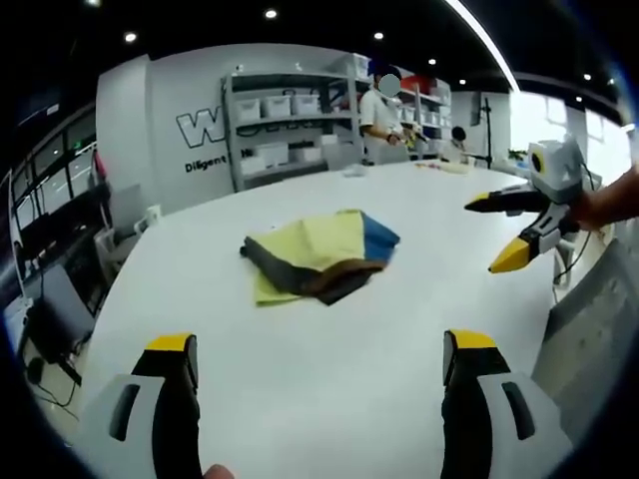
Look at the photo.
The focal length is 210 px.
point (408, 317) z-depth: 0.24 m.
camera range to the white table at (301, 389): 0.17 m.
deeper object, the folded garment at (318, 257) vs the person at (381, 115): The person.
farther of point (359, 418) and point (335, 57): Point (335, 57).
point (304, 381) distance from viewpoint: 0.18 m.
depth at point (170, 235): 0.58 m.
